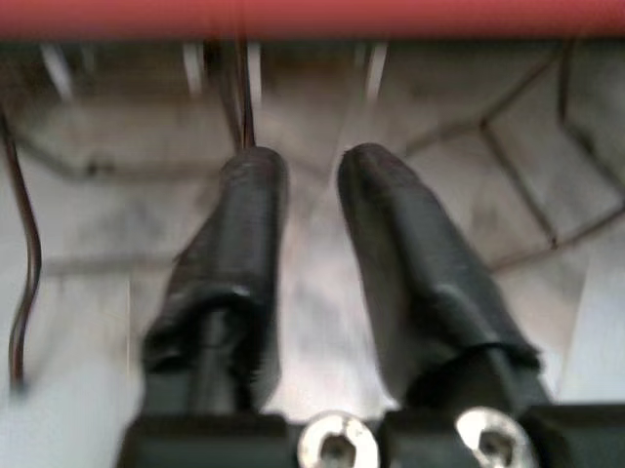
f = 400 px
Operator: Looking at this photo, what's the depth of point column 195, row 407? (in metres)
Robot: 0.067
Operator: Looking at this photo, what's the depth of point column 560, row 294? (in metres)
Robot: 0.816
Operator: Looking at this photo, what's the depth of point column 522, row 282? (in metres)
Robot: 0.823
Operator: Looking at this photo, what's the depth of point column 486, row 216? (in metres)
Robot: 0.871
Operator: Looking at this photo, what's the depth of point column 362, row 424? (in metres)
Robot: 0.061
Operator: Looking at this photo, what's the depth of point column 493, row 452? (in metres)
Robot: 0.061
